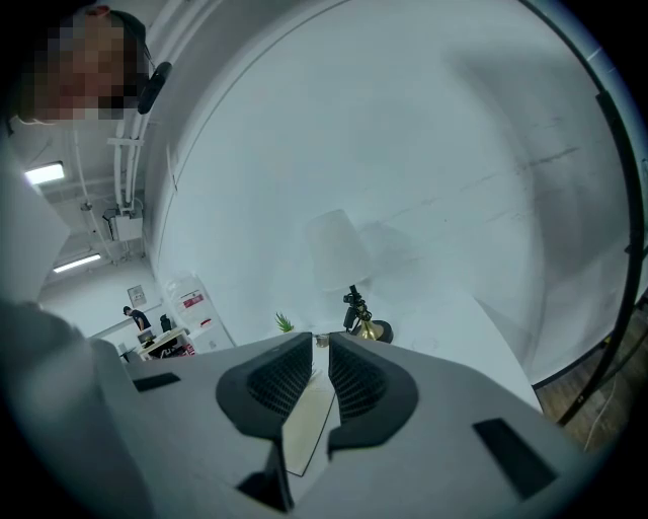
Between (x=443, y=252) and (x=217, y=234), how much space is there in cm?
112.0

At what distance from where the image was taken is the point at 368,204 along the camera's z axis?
0.443m

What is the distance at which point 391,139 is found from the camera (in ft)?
1.182

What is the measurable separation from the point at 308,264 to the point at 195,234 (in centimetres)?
105.6

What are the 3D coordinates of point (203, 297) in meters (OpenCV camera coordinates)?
(-1.052, 0.374, 1.144)

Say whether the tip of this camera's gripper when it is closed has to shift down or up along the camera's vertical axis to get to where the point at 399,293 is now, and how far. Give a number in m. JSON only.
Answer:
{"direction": "down", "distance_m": 0.070}

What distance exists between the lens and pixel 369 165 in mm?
411

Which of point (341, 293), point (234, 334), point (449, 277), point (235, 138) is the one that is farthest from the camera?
point (234, 334)

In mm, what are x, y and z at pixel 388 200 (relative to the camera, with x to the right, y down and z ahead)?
(199, -164, 413)

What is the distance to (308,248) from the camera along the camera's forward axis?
574 mm

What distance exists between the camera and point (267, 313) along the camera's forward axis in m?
0.790

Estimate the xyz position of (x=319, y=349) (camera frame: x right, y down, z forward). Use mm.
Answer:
(-4, 323, 479)

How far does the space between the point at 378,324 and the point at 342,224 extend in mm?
314

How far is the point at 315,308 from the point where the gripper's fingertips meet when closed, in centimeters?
54.7

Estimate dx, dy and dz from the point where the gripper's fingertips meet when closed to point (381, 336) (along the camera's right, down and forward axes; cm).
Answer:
(17.6, 17.1, 27.4)

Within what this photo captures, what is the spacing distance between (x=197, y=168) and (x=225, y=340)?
4.607ft

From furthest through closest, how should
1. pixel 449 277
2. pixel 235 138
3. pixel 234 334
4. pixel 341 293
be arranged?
pixel 234 334 → pixel 235 138 → pixel 341 293 → pixel 449 277

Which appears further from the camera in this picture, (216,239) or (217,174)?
(216,239)

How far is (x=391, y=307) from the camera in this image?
0.475m

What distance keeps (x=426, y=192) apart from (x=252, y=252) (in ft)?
2.464

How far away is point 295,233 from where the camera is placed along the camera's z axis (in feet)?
1.914

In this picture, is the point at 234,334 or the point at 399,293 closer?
the point at 399,293

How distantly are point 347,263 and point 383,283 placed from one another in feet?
0.692

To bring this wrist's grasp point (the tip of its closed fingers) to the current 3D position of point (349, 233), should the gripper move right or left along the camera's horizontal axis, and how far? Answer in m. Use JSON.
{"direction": "right", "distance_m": 0.075}

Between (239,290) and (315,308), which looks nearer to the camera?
(315,308)

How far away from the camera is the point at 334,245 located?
1.151ft

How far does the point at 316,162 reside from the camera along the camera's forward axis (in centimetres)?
47.7
